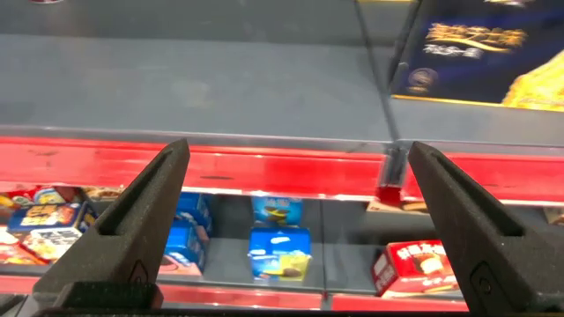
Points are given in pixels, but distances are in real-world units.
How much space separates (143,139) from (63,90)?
103 millimetres

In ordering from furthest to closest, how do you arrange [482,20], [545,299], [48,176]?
[48,176] > [482,20] > [545,299]

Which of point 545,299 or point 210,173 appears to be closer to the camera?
point 545,299

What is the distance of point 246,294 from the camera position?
1.643 feet

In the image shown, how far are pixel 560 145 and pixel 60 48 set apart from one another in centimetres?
44.8

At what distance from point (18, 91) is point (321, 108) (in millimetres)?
267

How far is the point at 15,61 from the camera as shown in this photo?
28.1 cm

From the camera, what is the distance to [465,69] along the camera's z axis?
0.214m

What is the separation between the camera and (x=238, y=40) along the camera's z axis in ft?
0.987

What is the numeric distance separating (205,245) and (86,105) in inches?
14.18

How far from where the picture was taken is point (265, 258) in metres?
0.446

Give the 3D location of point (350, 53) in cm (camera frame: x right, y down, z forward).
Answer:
(6.9, -10.4, 28.5)

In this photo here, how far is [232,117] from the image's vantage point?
23.0 centimetres

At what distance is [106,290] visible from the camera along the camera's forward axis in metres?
0.060

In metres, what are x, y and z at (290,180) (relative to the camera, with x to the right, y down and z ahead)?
(0.007, 0.018, 0.221)

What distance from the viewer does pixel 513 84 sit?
0.713 ft

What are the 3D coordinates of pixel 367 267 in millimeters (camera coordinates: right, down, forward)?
(158, 201, 527)

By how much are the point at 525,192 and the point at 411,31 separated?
15.0 centimetres

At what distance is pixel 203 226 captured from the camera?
52.1 centimetres

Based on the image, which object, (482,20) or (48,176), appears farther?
(48,176)

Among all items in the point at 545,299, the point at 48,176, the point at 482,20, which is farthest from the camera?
the point at 48,176

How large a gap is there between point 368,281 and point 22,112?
52.9cm

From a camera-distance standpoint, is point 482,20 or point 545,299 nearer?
point 545,299
